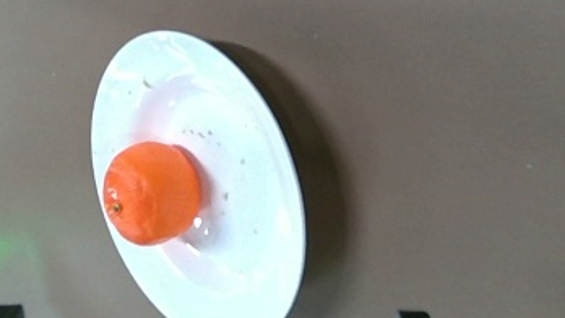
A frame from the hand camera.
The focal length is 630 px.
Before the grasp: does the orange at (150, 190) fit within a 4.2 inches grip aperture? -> yes
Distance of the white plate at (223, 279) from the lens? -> Depth: 0.464 meters.
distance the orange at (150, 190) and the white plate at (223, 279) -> 0.090 meters or so.
